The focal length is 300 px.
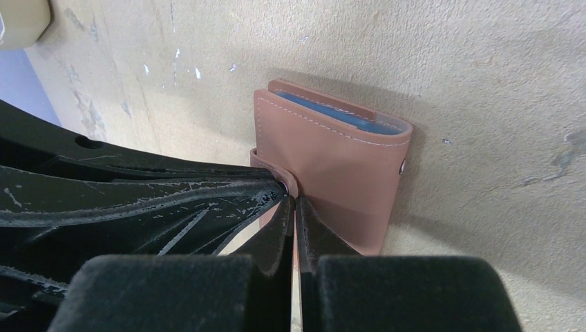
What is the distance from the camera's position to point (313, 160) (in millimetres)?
131

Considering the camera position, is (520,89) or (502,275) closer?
(520,89)

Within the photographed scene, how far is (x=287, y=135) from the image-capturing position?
13.6 centimetres

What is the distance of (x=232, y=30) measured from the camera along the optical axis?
0.507 ft

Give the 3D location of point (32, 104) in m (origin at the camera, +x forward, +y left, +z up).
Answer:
(0.534, 0.480, 0.120)

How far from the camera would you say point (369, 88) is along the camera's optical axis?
120 mm

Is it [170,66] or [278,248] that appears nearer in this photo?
[278,248]

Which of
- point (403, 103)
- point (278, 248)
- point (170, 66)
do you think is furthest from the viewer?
point (170, 66)

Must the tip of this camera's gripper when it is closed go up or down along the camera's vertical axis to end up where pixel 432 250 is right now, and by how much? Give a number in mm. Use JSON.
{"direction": "down", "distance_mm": 21}

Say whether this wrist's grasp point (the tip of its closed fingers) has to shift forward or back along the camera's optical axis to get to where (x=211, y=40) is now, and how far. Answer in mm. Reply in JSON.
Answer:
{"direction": "forward", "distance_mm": 19}

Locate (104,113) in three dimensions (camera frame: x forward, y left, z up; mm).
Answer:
(349, 229, 68)

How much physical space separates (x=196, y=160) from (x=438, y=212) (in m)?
0.188

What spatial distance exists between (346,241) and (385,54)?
82mm

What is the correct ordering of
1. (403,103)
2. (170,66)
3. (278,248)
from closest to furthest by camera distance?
1. (278,248)
2. (403,103)
3. (170,66)

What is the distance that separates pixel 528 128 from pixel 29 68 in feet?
2.321

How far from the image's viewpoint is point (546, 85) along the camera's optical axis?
8.5cm

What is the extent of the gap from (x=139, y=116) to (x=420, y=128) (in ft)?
0.868

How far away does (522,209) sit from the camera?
0.337 feet

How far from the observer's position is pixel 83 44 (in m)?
0.296

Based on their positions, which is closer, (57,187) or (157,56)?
(57,187)

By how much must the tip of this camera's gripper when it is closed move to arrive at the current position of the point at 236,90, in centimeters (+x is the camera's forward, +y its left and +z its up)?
(2.4, 3.4, 6.2)

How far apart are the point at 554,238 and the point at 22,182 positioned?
16.9 centimetres

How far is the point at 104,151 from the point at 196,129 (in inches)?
4.42

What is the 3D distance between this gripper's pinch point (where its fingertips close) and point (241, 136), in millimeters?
65

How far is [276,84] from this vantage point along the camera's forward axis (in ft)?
0.482

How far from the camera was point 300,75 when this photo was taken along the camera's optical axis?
0.139 metres

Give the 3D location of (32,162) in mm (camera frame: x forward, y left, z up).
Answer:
(98, 88, 3)
